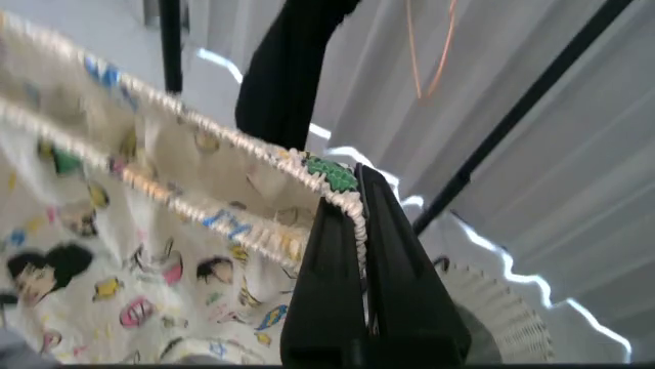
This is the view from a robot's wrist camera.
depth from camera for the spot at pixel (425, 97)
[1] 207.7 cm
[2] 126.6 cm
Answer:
2
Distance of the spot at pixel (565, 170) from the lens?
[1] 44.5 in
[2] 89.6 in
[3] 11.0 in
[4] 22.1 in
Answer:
1
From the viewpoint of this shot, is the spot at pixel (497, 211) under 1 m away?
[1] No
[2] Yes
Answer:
1
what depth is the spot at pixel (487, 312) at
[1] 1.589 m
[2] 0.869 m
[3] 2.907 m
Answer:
2
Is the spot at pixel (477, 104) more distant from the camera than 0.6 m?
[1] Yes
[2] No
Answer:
1
